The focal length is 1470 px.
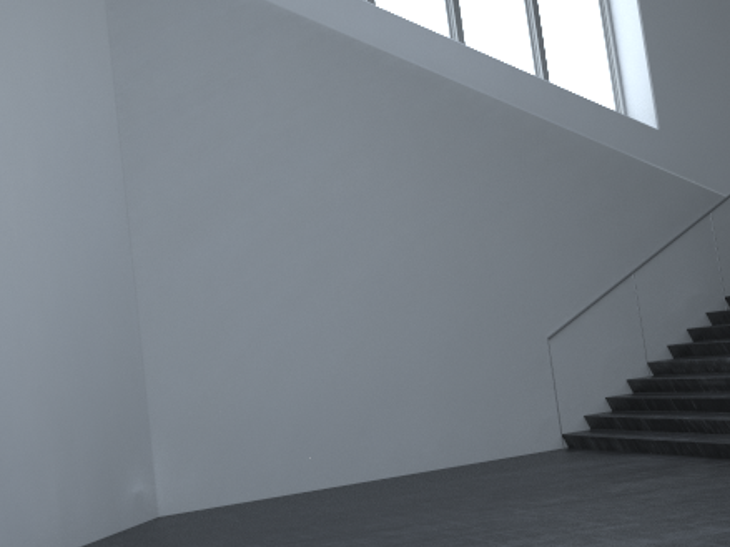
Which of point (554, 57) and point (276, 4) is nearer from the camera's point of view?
point (276, 4)

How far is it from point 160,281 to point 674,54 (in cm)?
815

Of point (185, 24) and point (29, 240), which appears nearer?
point (29, 240)

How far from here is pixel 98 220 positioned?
14034mm

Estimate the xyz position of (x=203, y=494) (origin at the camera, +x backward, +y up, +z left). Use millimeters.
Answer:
(-14931, -2203, 1622)

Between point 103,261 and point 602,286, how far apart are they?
6829mm

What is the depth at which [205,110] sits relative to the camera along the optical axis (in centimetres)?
1541

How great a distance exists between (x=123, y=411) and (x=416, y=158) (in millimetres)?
4816

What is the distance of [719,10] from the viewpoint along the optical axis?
20.1 m

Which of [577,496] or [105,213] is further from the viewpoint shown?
[105,213]

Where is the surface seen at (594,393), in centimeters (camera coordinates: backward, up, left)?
(-1801, -139, -268)

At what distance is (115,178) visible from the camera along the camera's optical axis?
1457cm

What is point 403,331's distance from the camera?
1654cm

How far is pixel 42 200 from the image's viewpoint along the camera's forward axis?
1283 cm

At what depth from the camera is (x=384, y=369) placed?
643 inches

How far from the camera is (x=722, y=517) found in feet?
34.8

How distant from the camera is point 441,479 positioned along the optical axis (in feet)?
50.6

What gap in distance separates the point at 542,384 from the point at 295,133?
13.9 ft

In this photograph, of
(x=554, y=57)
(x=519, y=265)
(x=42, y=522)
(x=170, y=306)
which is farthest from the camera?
(x=554, y=57)

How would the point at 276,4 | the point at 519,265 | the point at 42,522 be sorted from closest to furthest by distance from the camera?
the point at 42,522 < the point at 276,4 < the point at 519,265

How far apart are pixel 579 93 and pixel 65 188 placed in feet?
27.1

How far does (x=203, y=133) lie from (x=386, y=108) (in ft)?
7.92

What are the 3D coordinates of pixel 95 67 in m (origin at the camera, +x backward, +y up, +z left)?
(-14.41, 2.04, 2.67)
